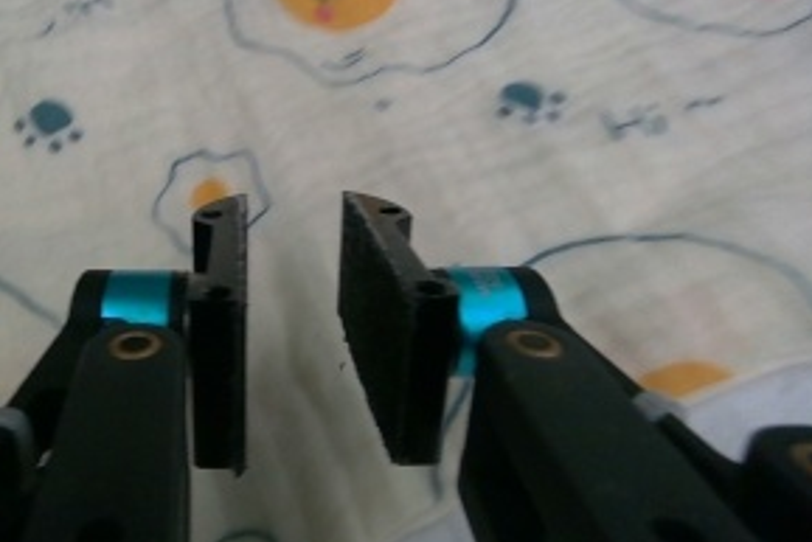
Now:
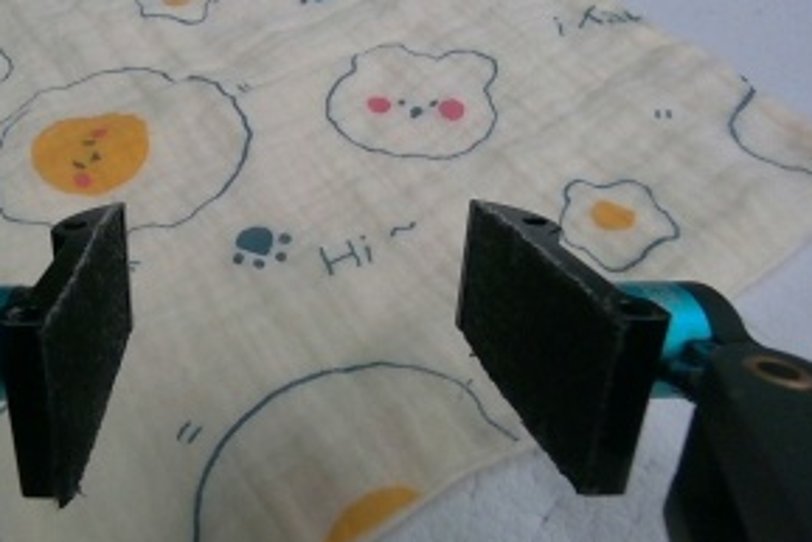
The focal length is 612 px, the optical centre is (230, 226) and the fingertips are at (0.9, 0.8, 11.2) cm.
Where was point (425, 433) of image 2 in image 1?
[738, 316]
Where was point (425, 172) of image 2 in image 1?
[730, 47]
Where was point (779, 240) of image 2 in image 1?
out of view
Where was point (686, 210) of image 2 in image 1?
out of view
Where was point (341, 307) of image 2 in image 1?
[629, 174]
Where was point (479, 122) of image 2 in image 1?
out of view
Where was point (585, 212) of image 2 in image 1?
out of view
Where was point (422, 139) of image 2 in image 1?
[726, 11]
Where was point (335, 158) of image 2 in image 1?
[618, 21]
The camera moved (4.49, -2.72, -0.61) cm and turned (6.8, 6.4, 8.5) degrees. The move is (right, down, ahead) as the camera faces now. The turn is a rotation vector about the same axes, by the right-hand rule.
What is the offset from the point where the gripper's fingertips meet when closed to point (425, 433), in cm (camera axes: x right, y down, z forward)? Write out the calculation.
Same point in image 1: (738, 316)
Lens distortion: small
With the camera's turn undone = (738, 316) rotated by (-6.8, -6.4, -8.5) degrees = (651, 314)
Parallax in x = 651 - 425 = 226 px
Pixels from centre = 651 - 230 = 421 px
Depth = (focal length * move right - pixels from centre * move ahead) / parallax = (612 * 4.49 - 421 * (-0.61)) / 226 = (2747.88 - (-256.81)) / 226 = 3004.69 / 226 = 13.3 cm
Right of the camera = (x - centre x) * depth / focal length = (425 - 230) * 13.3 / 612 = 4.2 cm
Down from the camera = (y - centre y) * depth / focal length = (433 - 226) * 13.3 / 612 = 4.5 cm
Offset = (right, down, depth) - fingertips = (4.2, 4.5, 13.3) - (0.9, 0.8, 11.2) = (3.3, 3.7, 2.1) cm
Between the fingers? no
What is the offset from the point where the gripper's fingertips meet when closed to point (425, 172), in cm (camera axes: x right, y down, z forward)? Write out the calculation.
Same point in image 1: (730, 47)
Lens distortion: small
With the camera's turn undone = (730, 47) rotated by (-6.8, -6.4, -8.5) degrees = (590, 75)
Parallax in x = 590 - 425 = 165 px
Pixels from centre = 590 - 230 = 360 px
Depth = (focal length * move right - pixels from centre * move ahead) / parallax = (612 * 4.49 - 360 * (-0.61)) / 165 = (2747.88 - (-219.6)) / 165 = 2967.48 / 165 = 18.0 cm
Right of the camera = (x - centre x) * depth / focal length = (425 - 230) * 18.0 / 612 = 5.7 cm
Down from the camera = (y - centre y) * depth / focal length = (172 - 226) * 18.0 / 612 = -1.6 cm
Offset = (right, down, depth) - fingertips = (5.7, -1.6, 18.0) - (0.9, 0.8, 11.2) = (4.8, -2.4, 6.8) cm
Between the fingers? no
